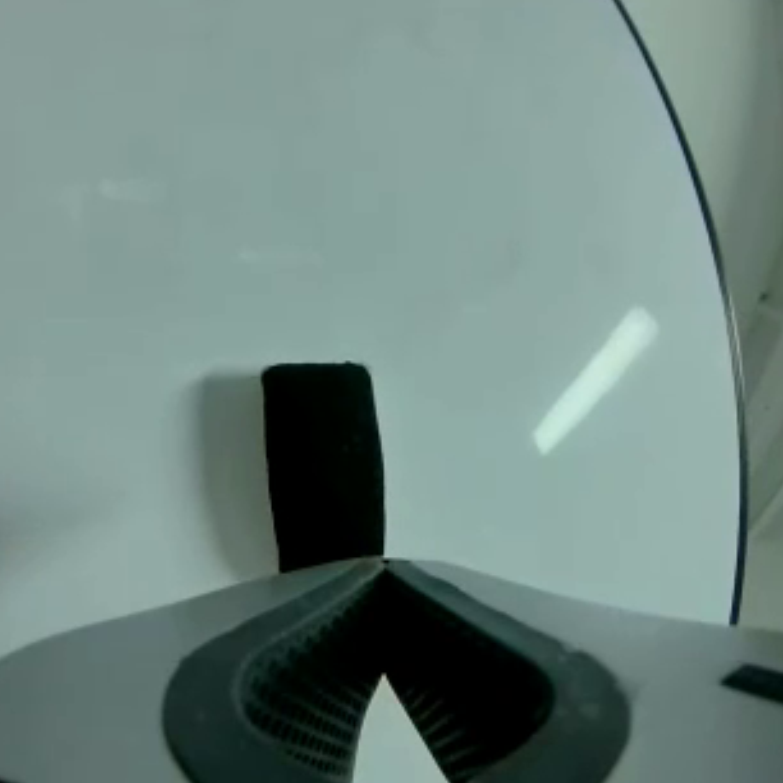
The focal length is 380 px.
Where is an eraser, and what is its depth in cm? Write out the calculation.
Location: (321, 466)
Edge pixels: (266, 469), (381, 460)
Size in pixels = √((381 - 266)² + (469 - 460)²) = 115 px
Physical size ≈ 5.3 cm
Distance = focal length · physical size / size in pixels = 380 · 5.3 / 115 = 17.5 cm
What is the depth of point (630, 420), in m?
0.270
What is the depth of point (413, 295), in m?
0.226
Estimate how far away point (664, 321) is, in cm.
29.4
